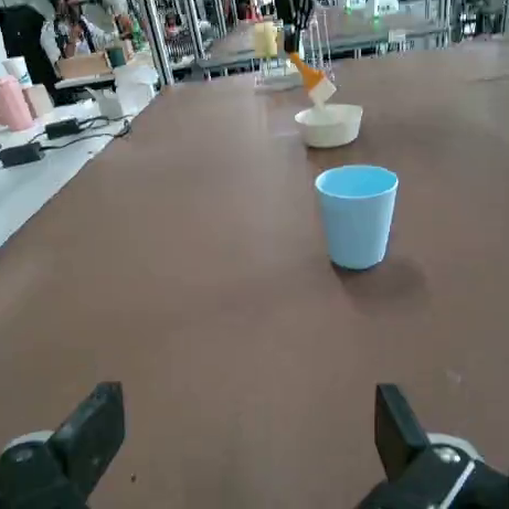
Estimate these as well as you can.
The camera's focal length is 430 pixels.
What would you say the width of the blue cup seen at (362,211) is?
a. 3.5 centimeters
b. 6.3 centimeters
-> b
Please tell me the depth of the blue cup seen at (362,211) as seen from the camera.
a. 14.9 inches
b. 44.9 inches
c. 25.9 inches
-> a
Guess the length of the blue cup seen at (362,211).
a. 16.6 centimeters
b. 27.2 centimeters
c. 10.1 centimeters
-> c
